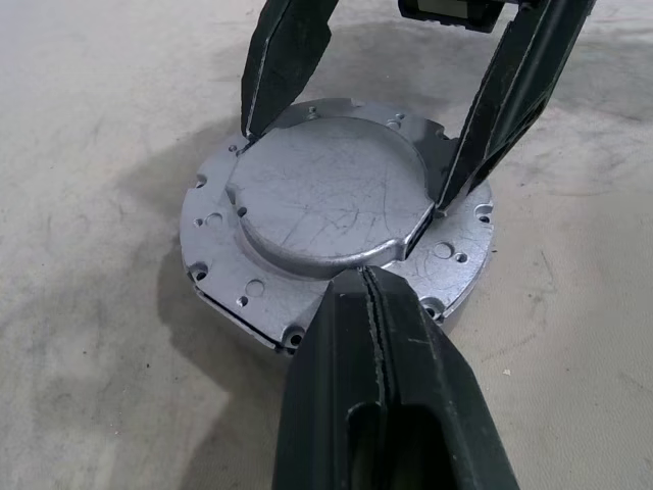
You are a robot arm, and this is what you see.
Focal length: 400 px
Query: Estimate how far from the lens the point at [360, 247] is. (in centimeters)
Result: 10.5 centimeters
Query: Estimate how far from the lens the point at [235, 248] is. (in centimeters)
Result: 11.7 centimeters
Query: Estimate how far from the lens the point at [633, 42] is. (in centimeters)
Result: 21.9 centimeters
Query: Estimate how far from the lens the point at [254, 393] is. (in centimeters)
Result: 12.6 centimeters
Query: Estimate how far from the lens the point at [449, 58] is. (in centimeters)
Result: 22.5 centimeters
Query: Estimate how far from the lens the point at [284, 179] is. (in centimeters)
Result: 12.2 centimeters
